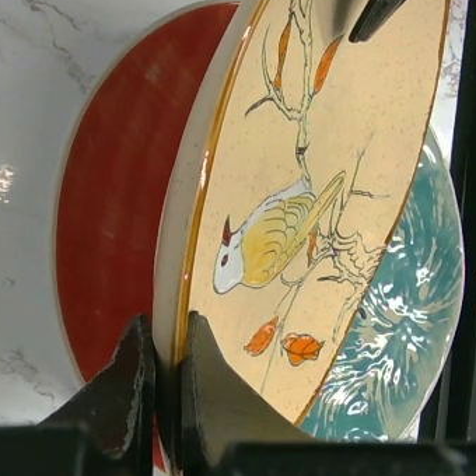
* **closer to fingertips, the bird plate @ (301,150) vs the teal plate @ (388,364):** the bird plate
